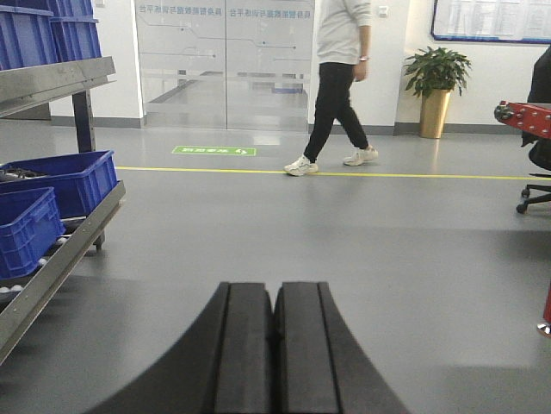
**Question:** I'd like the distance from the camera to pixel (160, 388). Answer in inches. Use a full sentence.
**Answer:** The range from the camera to pixel (160, 388) is 3.1in.

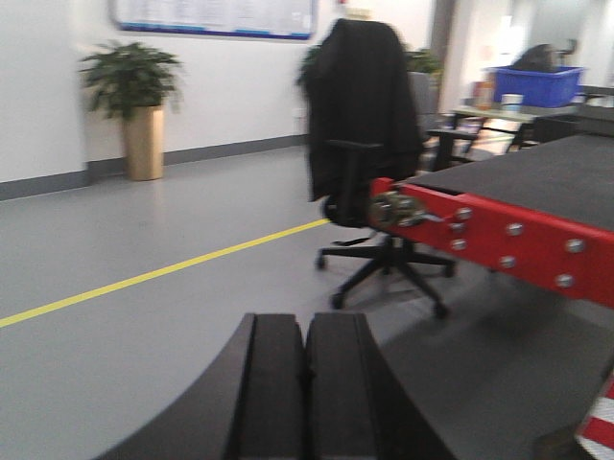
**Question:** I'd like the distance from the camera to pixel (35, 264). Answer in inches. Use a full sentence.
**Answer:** The range from the camera to pixel (35, 264) is 85.1in.

